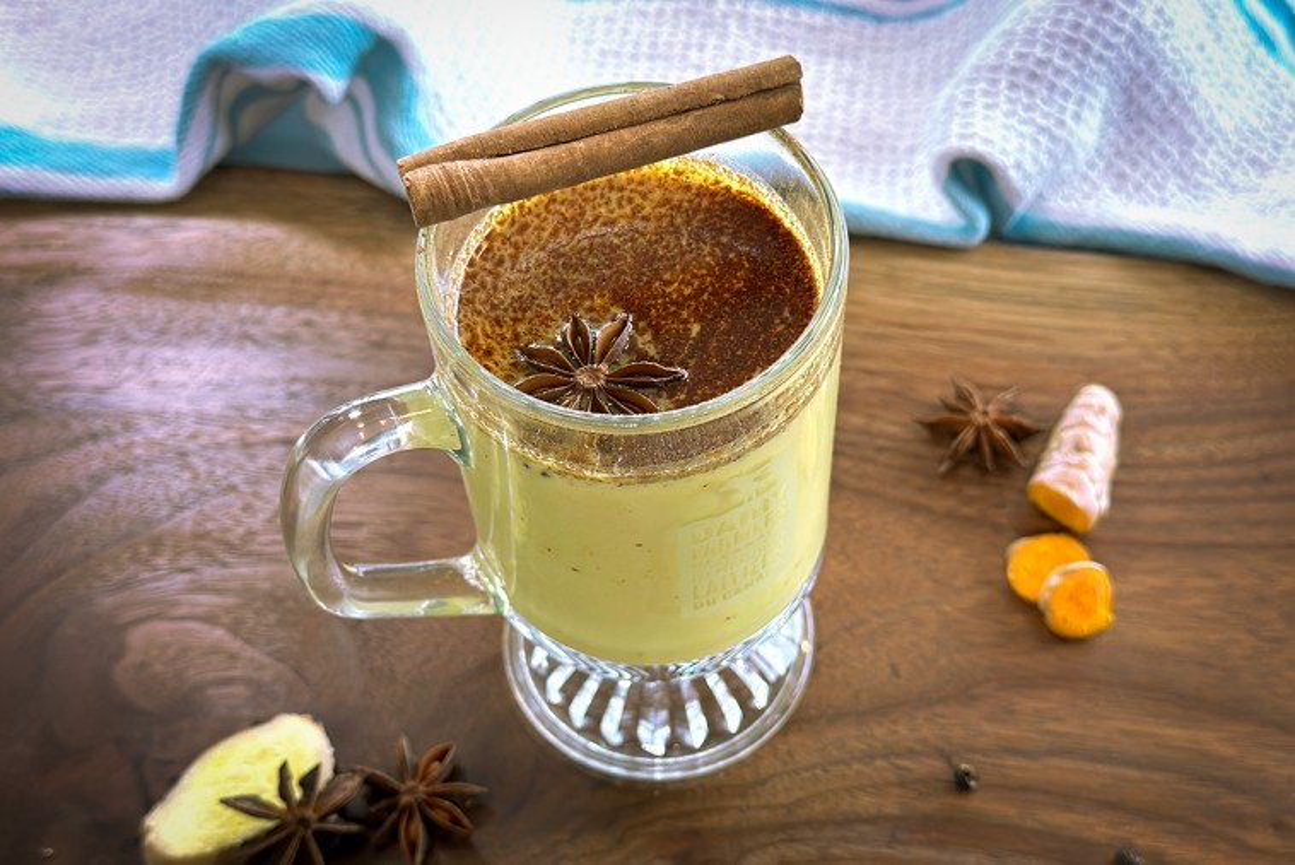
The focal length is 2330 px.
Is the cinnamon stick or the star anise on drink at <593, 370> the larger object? the cinnamon stick
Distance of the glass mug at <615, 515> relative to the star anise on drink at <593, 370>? 2.7 centimeters
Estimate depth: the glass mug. 43.0 centimeters
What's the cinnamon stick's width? 1.3 centimeters
